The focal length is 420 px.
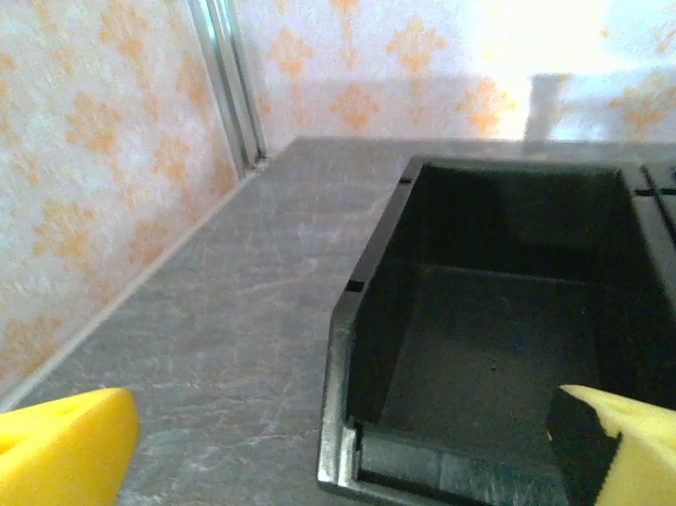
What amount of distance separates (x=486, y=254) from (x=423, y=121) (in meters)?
0.250

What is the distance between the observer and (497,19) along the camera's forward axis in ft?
1.291

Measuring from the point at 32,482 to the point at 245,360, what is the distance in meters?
0.181

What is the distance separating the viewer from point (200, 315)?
0.283 metres

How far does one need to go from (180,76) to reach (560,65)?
1.246ft

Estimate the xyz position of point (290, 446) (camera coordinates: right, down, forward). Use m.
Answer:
(-0.023, 0.092, 0.199)

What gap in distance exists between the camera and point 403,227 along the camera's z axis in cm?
21.6

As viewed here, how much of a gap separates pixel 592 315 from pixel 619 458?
19.1 cm

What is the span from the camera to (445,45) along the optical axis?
42.0 cm

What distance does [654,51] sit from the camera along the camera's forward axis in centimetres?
37.0

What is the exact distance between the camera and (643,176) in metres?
0.205

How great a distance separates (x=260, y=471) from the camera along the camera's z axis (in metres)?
0.191

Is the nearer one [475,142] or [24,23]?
[24,23]

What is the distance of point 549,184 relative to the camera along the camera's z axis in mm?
230

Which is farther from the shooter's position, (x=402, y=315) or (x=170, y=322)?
(x=170, y=322)

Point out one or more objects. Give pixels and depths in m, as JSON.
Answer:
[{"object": "black bin", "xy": [343, 360], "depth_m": 0.153}]

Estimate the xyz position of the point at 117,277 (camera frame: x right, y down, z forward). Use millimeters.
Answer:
(-208, 23, 393)

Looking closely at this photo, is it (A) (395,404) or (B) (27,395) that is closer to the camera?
(A) (395,404)
